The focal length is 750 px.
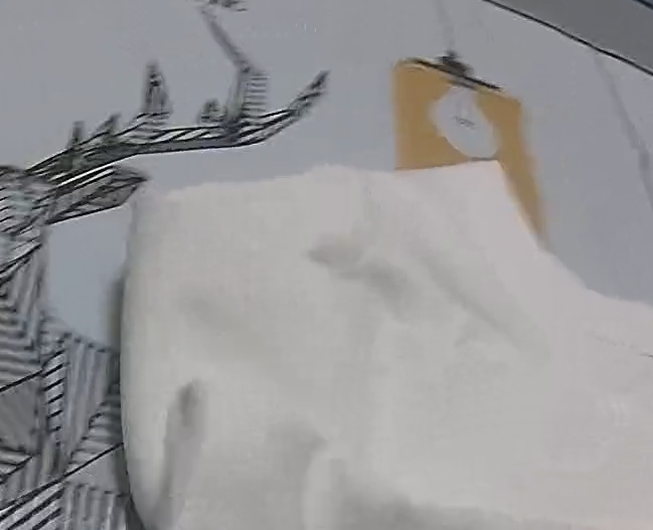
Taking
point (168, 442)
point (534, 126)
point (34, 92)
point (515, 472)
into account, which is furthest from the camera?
point (534, 126)

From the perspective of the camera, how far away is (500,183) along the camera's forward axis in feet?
0.85

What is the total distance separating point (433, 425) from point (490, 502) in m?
0.02

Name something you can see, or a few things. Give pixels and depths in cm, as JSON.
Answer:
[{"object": "white garment", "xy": [465, 404], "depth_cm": 18.8}]

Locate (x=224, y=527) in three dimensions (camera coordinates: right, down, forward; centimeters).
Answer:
(-2.0, 5.3, 14.3)

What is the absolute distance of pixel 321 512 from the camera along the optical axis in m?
0.15

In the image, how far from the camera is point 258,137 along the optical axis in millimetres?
245

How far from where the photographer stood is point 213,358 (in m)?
0.16

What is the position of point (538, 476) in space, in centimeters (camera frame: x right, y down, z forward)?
(5.8, 5.4, 18.8)

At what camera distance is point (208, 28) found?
270 millimetres

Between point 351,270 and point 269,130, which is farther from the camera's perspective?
point 269,130

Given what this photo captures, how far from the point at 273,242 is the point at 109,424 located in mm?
60

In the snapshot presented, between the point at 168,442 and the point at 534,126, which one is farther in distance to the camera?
the point at 534,126

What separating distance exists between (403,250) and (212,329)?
0.195 ft

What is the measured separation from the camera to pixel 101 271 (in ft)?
0.64

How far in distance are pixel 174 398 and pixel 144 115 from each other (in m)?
0.11

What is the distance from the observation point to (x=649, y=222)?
300 mm

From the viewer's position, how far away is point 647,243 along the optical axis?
0.954ft
